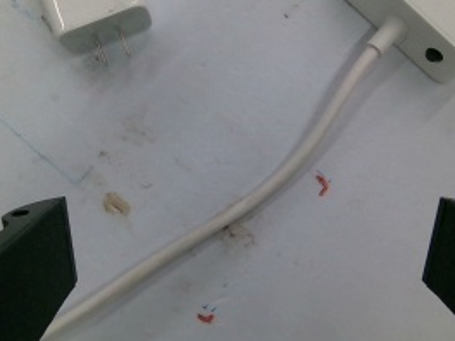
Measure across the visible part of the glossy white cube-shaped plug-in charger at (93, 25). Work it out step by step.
Real span ≈ 5.0 cm
Edge pixels: (49, 25), (150, 25)
Span in the image = 150 − 49 = 101 px
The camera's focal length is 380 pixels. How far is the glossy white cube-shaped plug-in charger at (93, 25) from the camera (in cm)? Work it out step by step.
Distance = focal length × real span ÷ span in the image = 380 × 5.0 ÷ 101 = 18.8 cm
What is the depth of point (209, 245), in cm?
20.5
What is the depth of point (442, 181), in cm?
20.4
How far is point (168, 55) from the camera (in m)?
0.202
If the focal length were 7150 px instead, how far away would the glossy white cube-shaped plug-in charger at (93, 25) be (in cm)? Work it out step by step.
Distance = focal length × real span ÷ span in the image = 7150 × 5.0 ÷ 101 = 354.0 cm
